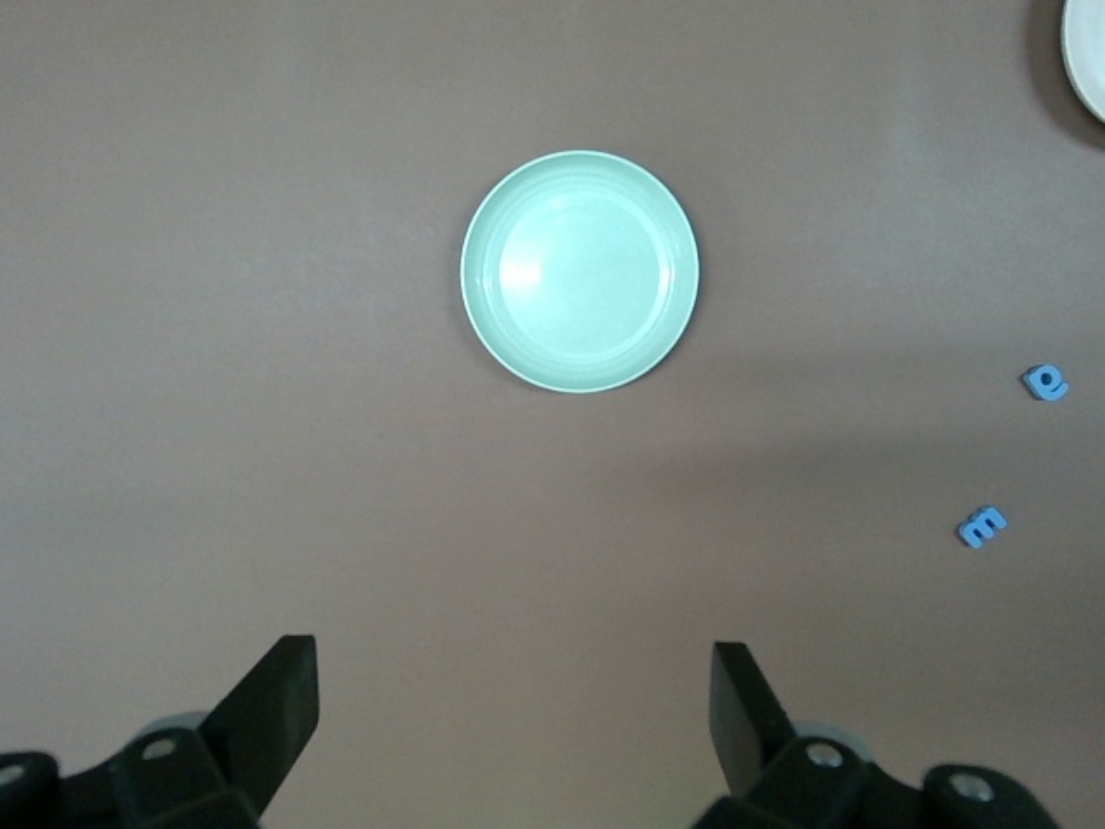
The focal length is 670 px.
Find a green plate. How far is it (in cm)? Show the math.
Pixel: (580, 254)
Edge pixels: (551, 156), (608, 388)
Size in the image = √((608 − 551)² + (388 − 156)²) = 239 px
True size ≈ 19.8 cm
Distance from the camera = focal length × true size / size in the image = 670 × 19.8 / 239 = 55.5 cm
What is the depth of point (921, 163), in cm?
56.2
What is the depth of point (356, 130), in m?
0.570
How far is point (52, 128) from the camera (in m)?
0.577
